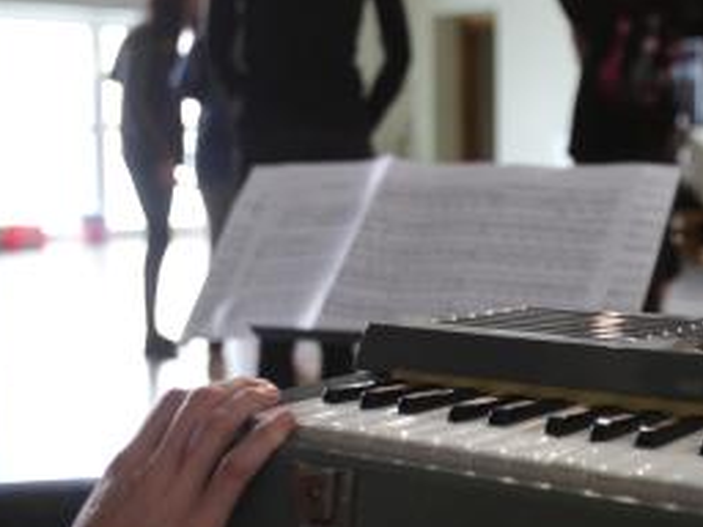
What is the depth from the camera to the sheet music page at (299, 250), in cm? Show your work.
Edge pixels: (184, 340), (390, 161)
Actual span across the view: about 34.4 cm
Span in the image = sqrt((390 - 184)^2 + (340 - 161)^2) = 273 px
Focal length: about 1270 px
Distance = focal length * actual span / span in the image = 1270 * 34.4 / 273 = 160.0 cm
